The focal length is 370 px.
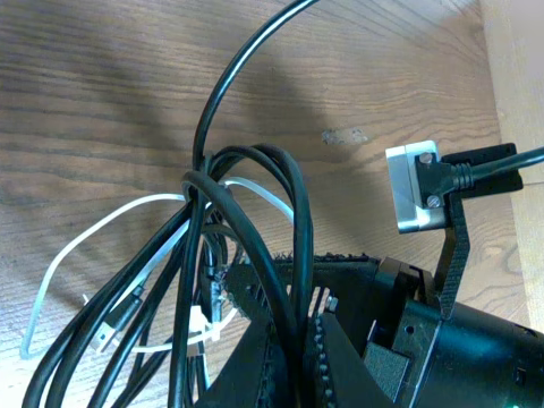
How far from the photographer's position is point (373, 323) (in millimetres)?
152

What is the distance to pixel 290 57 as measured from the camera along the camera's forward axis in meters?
0.40

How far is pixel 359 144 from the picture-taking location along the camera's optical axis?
1.509ft

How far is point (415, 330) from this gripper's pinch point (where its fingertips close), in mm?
62

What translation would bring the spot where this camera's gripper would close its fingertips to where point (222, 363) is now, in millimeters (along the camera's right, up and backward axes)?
(-47, -103, -224)

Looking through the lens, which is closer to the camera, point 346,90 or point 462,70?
point 346,90

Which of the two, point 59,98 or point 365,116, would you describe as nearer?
point 59,98

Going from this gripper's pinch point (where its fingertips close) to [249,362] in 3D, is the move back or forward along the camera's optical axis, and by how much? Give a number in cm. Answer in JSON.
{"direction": "back", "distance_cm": 2.7}

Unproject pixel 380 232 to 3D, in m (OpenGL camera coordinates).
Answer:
(0.140, -0.037, -0.467)

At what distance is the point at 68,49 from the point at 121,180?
3.92 inches

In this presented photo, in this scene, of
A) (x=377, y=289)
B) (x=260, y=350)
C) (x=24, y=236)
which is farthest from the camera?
(x=24, y=236)

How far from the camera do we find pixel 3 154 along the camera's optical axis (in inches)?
9.56

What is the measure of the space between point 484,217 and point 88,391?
0.67 m

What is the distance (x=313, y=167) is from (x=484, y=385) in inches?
11.53

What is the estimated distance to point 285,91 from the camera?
393 mm

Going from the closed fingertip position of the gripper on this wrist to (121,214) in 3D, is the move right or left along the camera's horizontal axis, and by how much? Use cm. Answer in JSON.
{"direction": "left", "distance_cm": 11.7}

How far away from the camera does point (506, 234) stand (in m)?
0.72

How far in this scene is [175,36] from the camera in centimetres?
32.2

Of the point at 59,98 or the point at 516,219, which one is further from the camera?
the point at 516,219

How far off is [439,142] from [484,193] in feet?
1.58

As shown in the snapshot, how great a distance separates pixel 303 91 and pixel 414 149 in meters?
0.27

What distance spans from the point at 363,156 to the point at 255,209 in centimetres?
18.0

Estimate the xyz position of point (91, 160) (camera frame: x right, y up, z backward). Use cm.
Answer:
(-12.9, 3.1, -27.3)

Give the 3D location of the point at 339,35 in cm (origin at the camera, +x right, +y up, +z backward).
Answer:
(8.5, 21.1, -45.6)

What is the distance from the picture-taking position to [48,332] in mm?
248

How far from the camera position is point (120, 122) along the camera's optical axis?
288mm

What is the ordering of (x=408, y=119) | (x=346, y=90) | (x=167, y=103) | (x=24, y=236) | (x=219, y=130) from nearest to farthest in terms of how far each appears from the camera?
(x=24, y=236), (x=167, y=103), (x=219, y=130), (x=346, y=90), (x=408, y=119)
